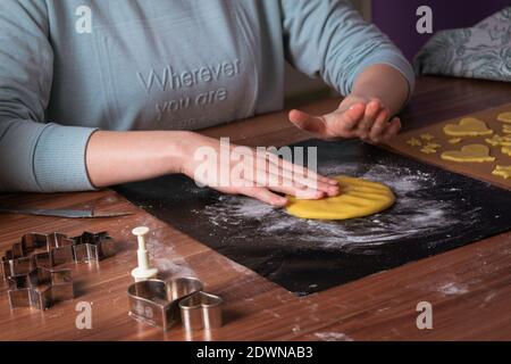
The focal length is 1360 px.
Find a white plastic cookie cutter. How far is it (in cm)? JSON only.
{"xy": [142, 257], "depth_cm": 139.3}
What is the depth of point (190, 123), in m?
1.911
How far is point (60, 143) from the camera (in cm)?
167.7
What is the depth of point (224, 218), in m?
1.537
